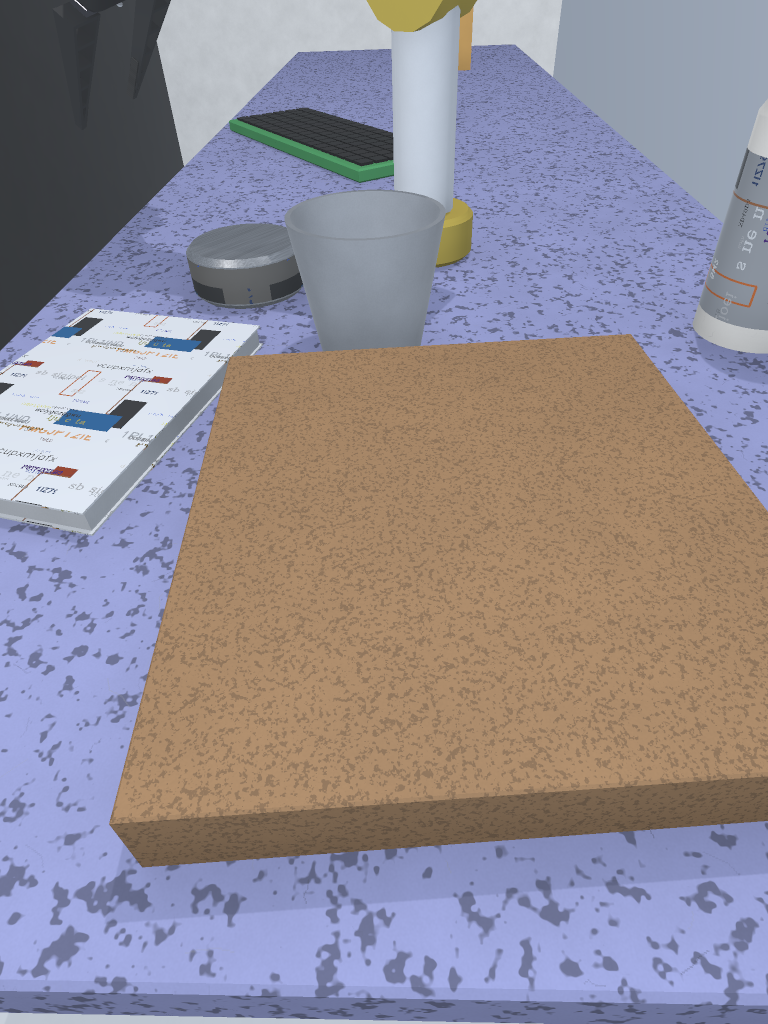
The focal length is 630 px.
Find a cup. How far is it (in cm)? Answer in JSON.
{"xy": [367, 272], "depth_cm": 33.3}
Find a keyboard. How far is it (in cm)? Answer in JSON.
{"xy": [324, 141], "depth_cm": 77.3}
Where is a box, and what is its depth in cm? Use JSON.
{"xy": [453, 611], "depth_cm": 20.4}
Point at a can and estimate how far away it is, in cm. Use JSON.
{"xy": [244, 266], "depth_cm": 43.3}
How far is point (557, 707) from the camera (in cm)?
17.7
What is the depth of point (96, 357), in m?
0.379
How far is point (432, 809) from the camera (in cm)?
16.3
